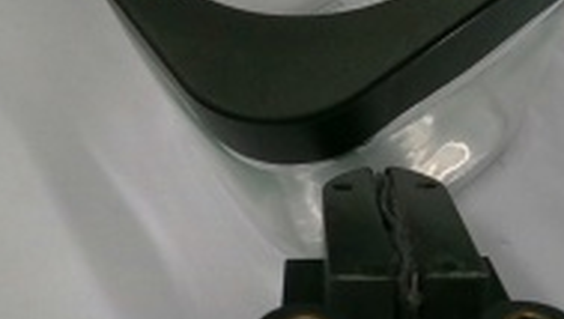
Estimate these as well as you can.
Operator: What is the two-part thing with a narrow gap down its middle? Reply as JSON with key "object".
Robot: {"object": "gripper jaws"}
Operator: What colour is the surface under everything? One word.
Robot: White
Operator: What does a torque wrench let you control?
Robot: How tightly a fastener is turned
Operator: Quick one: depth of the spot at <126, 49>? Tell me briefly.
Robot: 0.189 m.
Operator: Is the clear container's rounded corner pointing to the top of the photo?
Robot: No, towards the bottom.
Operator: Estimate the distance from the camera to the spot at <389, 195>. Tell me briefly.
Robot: Estimated at 0.099 m.
